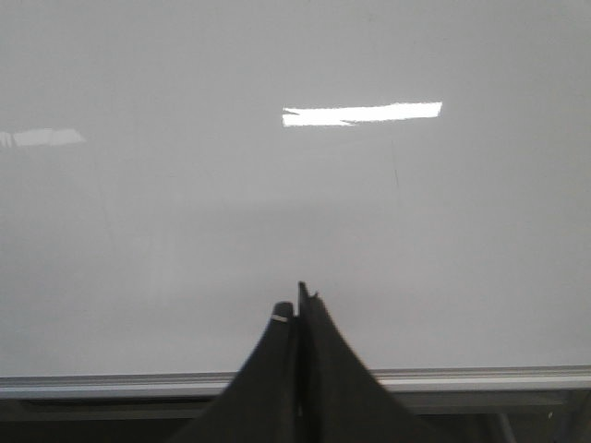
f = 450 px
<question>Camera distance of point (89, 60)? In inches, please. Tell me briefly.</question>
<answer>It's about 13.6 in away.</answer>
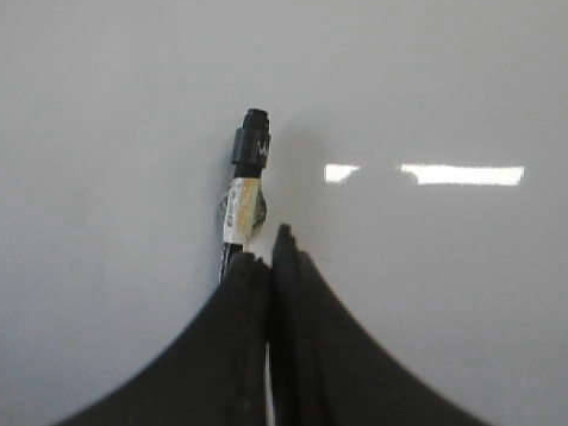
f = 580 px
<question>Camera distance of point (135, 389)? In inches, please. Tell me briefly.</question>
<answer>It's about 2.8 in away.</answer>
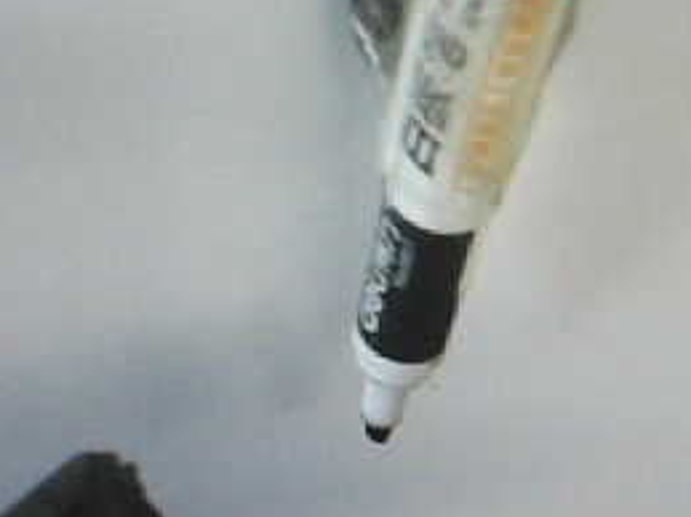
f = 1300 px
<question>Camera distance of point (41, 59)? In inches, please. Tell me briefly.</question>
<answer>It's about 7.2 in away.</answer>
